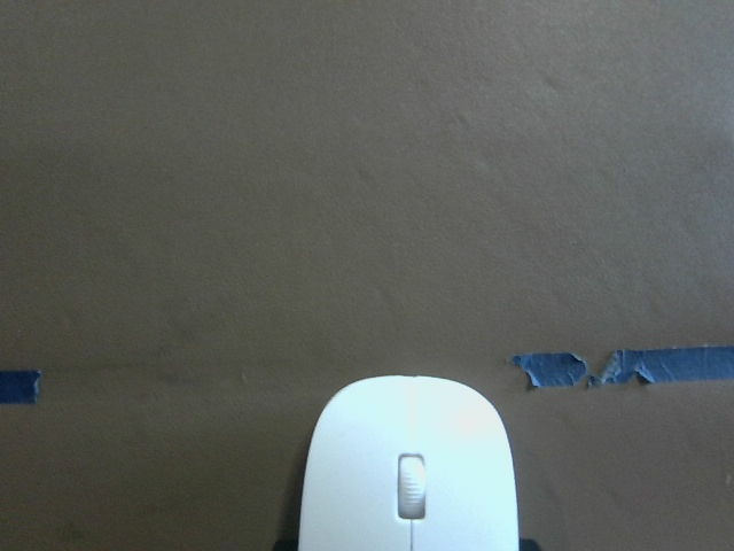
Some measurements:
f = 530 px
the mouse at pixel (410, 478) depth estimate (cm):
13
the spot at pixel (1, 240) depth estimate (cm):
17
the mouse at pixel (410, 478) distance from the spot at pixel (143, 320) (cm):
9
measured depth of the spot at pixel (63, 111) (cm):
17
the spot at pixel (525, 330) camera range (cm):
16
sensor-to-spot at pixel (536, 149) distance (cm):
17
the spot at pixel (538, 169) depth value (cm):
17
